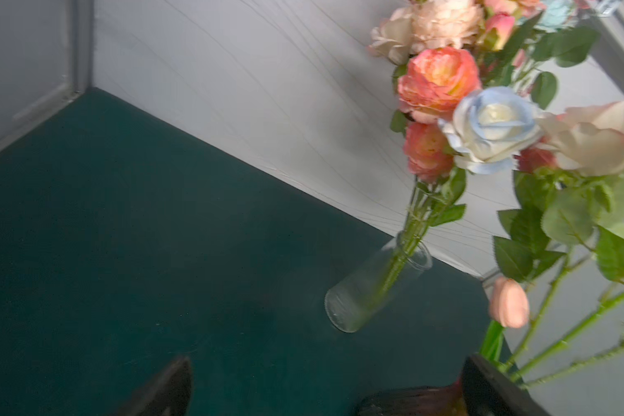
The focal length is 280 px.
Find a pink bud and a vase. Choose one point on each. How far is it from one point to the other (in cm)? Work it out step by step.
Pink bud: at (510, 301), depth ≈ 26.7 cm
Vase: at (364, 292), depth ≈ 45.5 cm
Offset across the image ≈ 12.1 cm
Depth offset = 45.5 − 26.7 = 18.8 cm
Straight-line distance = √(offset across the image² + depth offset²) = √(12.1² + 18.8²) = 22.4 cm
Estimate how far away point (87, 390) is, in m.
0.290
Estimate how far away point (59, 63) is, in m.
0.467
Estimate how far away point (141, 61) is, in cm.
52.8
